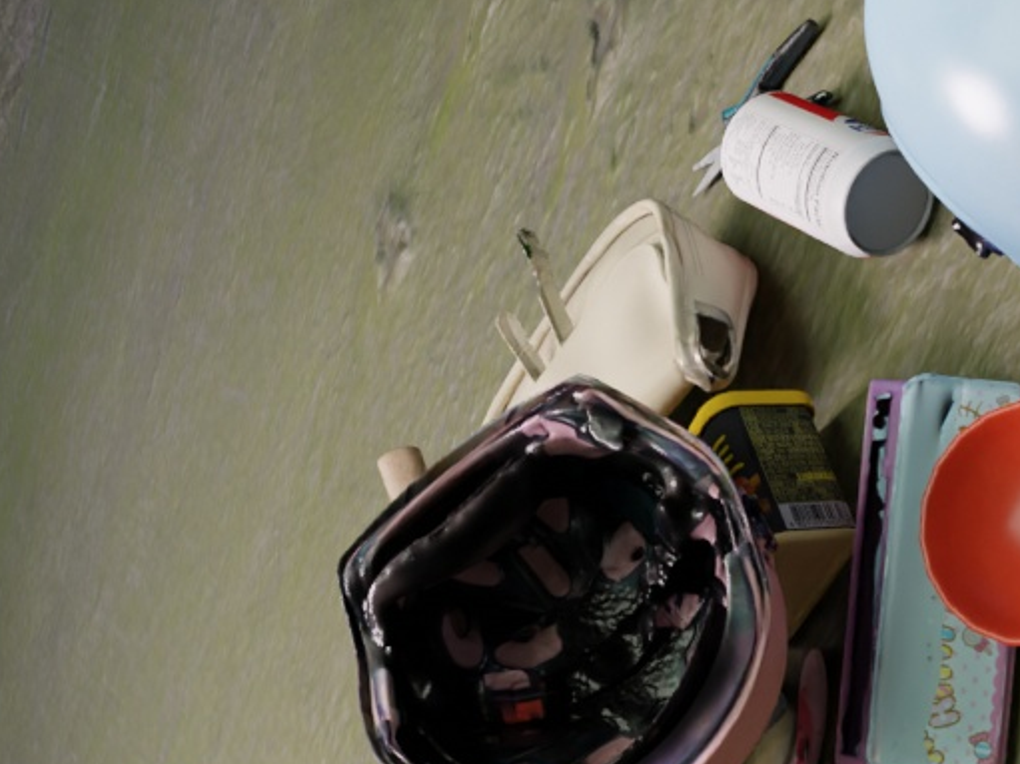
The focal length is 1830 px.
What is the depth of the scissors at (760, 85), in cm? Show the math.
Edge pixels: (825, 28), (693, 168)
True size parallel to the image plane: about 12.3 cm
Size in pixels = sqrt((825 - 693)^2 + (168 - 28)^2) = 192 px
Depth = focal length * true size / size in pixels = 1830 * 12.3 / 192 = 117.2 cm
